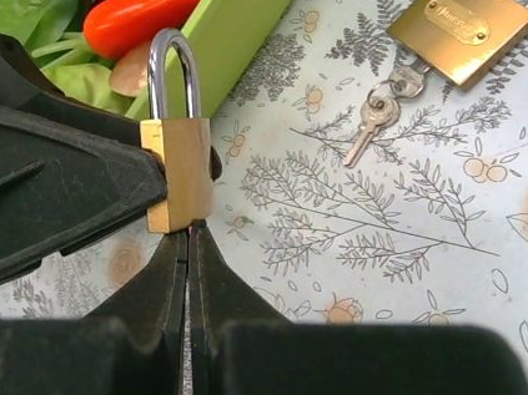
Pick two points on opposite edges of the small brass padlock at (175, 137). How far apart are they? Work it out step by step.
Real span ≈ 5.6 cm
Endpoints: (167, 29), (182, 229)
Span in pixels = sqrt((182 - 167)^2 + (229 - 29)^2) = 201 px
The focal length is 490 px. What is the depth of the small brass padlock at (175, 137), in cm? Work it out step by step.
Depth = focal length * real span / span in pixels = 490 * 5.6 / 201 = 13.7 cm
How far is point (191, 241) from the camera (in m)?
0.130
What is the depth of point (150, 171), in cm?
12.5
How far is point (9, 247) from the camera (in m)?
0.141
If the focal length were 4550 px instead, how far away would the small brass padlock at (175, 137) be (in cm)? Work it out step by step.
Depth = focal length * real span / span in pixels = 4550 * 5.6 / 201 = 126.8 cm
